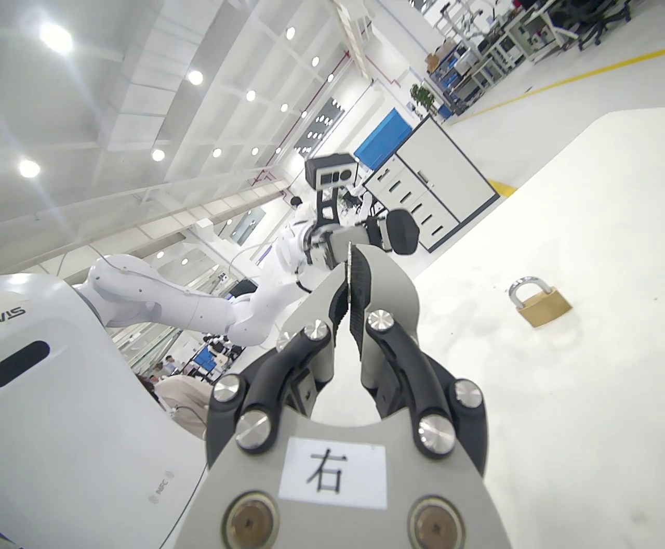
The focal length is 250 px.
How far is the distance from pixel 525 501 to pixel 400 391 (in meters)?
0.21

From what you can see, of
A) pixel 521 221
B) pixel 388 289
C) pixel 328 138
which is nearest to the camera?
pixel 388 289

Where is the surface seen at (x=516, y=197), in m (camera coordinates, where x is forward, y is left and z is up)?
(0.470, -0.352, 0.121)

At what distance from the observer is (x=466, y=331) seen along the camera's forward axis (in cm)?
35.1

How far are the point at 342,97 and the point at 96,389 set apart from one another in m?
6.66

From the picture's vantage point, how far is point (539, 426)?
201 millimetres

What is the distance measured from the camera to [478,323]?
344 mm

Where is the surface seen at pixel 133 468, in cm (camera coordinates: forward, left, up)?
(28.6, 26.0, -26.8)

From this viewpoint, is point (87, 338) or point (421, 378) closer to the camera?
point (421, 378)

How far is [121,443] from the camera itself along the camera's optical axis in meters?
0.29

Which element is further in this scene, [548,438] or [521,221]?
[521,221]

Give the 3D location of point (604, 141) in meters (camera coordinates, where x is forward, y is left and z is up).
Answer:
(0.359, -0.426, 0.187)

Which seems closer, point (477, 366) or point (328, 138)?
point (477, 366)

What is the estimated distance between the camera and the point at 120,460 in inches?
11.04

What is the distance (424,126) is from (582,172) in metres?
1.70

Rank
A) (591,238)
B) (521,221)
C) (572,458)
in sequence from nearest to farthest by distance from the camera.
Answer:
(572,458), (591,238), (521,221)

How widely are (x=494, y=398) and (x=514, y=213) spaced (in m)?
0.34

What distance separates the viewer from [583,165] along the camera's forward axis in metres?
0.37

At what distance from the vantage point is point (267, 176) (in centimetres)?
611.4

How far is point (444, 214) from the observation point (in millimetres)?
2078

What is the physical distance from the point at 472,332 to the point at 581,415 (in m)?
0.16

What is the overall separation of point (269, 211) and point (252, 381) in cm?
592.3

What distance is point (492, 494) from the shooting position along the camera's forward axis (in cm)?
19.2
